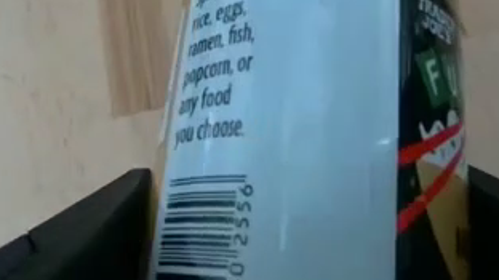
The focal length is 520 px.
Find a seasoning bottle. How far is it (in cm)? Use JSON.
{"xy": [312, 123], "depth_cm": 7.8}
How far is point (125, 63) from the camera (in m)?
0.157
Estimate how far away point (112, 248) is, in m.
0.082
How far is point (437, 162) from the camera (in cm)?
8.1
